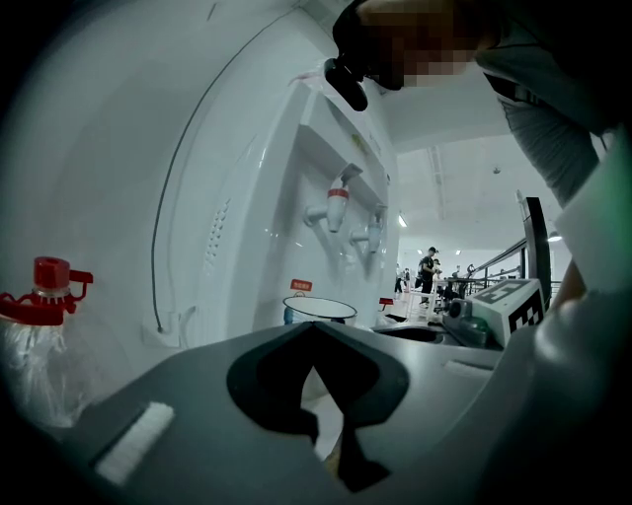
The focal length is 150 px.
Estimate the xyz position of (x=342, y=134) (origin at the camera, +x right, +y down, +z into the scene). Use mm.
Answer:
(39, -174, 184)

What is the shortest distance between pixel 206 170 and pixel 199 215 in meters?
0.099

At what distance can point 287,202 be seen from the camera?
16.6 cm

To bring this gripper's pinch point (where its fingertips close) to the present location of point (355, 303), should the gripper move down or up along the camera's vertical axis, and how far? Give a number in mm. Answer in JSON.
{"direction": "down", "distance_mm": 47}

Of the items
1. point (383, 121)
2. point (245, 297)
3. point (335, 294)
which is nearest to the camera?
point (245, 297)

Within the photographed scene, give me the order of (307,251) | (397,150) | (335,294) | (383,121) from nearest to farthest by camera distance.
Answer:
(307,251), (335,294), (383,121), (397,150)

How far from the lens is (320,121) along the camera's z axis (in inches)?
5.97

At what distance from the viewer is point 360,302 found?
0.296 meters

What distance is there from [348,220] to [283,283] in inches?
6.25

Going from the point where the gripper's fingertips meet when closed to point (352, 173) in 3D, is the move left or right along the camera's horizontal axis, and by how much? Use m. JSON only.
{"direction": "right", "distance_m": 0.033}

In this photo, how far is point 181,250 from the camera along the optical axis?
236mm

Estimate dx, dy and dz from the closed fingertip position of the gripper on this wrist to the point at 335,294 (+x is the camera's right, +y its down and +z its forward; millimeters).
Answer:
(24, 15, 127)

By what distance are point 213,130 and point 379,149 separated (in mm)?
1315

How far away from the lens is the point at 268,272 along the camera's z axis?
5.99 inches

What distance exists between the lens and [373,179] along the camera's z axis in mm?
252

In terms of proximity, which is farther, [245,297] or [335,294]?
[335,294]

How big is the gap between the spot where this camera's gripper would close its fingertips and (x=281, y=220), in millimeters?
113

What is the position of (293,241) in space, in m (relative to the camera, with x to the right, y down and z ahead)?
(-0.026, -0.014, 0.176)

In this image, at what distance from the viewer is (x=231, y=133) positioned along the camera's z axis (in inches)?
10.34

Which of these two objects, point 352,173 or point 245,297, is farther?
point 352,173

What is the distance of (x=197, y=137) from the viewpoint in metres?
0.226

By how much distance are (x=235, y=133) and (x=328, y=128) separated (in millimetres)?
256

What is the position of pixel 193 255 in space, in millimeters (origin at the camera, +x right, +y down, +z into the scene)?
(-246, 7, 250)

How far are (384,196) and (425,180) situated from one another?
430.9 centimetres

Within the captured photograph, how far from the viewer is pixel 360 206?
0.939ft

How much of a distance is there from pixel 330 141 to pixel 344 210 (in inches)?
3.86

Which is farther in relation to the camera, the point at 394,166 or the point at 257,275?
the point at 394,166
